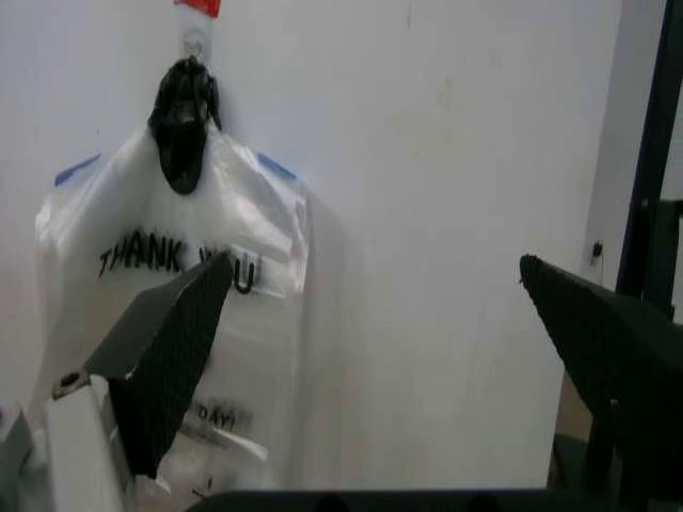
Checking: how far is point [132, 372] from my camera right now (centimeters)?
7.0

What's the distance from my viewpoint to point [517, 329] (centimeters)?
44.7

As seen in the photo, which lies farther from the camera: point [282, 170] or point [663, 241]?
point [663, 241]

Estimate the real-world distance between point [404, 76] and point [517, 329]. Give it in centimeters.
28.0

